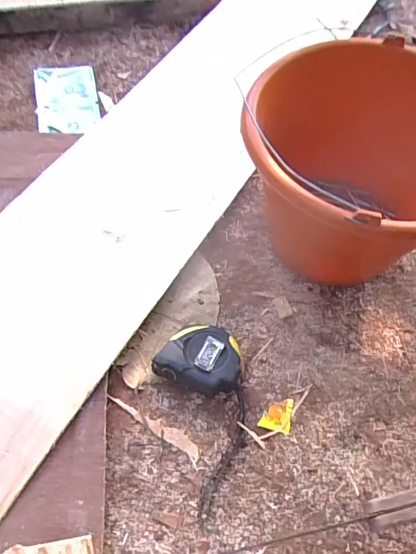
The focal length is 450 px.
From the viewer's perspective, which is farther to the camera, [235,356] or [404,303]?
[404,303]

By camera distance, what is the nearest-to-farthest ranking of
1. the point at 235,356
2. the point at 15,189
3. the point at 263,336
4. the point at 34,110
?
the point at 235,356
the point at 263,336
the point at 15,189
the point at 34,110

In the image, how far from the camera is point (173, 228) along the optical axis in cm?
52.9

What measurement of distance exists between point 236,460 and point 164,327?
0.512 feet

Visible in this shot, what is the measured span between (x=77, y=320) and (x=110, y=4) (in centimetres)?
53.8

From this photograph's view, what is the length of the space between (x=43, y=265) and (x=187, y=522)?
0.298 m

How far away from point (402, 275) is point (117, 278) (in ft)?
1.099

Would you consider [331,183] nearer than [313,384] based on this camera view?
No

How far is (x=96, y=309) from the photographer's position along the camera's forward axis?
46.0 cm

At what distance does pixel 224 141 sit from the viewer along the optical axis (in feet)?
2.221

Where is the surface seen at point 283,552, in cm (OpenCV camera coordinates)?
(6.7, 24.2, 37.8)

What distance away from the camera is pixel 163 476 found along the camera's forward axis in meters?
0.404

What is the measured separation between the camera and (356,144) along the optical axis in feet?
1.782

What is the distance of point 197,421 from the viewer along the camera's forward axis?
1.427 ft

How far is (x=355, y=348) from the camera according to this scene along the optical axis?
0.483 m

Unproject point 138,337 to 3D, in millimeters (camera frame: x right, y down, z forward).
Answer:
(-73, 64, 466)

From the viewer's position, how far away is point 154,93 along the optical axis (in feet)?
2.143

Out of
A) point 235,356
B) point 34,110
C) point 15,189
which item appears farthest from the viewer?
point 34,110

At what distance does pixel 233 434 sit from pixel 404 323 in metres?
0.235

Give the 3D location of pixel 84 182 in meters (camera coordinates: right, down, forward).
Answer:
(-0.149, -0.113, 0.544)

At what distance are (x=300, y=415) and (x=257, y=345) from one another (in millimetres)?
86

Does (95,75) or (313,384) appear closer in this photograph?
(313,384)

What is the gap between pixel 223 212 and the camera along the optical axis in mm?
556
